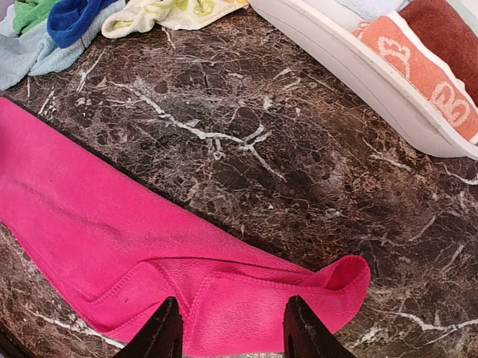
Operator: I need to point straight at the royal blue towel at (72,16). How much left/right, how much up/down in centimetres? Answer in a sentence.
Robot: Move 22.9cm to the left and 18.3cm up to align with the royal blue towel at (72,16).
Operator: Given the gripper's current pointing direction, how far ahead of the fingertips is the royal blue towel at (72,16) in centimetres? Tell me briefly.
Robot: Around 27.4cm forward.
